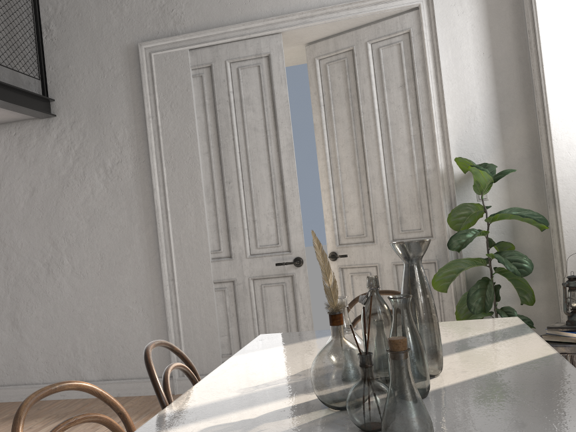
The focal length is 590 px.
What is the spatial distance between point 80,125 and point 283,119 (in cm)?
178

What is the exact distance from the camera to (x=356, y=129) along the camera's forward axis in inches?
192

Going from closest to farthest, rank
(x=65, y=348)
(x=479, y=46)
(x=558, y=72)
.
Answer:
(x=558, y=72) < (x=479, y=46) < (x=65, y=348)

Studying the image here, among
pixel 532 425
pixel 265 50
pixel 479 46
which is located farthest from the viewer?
pixel 265 50

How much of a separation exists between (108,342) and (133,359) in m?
0.27

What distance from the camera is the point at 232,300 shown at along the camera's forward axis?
4825 mm

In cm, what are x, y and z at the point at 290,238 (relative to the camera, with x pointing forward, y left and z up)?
(471, -2, -18)

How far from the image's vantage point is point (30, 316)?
515 centimetres

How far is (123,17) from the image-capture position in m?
4.99

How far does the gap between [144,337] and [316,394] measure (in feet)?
12.3

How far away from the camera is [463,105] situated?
4.44 metres

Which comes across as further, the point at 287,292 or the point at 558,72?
the point at 287,292

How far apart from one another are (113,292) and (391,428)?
166 inches

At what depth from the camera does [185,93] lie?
487cm

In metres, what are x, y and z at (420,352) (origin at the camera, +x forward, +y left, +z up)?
(1.46, -0.33, -0.34)

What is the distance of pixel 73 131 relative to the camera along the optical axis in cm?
508

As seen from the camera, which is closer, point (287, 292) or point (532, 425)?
point (532, 425)

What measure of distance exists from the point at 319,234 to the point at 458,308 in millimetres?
42385

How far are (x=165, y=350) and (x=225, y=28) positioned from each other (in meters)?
2.68

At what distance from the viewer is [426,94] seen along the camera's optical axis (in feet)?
14.8

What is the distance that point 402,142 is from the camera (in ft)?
15.3

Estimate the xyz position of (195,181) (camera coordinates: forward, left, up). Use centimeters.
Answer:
(485, 76, 29)

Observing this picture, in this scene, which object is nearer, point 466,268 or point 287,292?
point 466,268
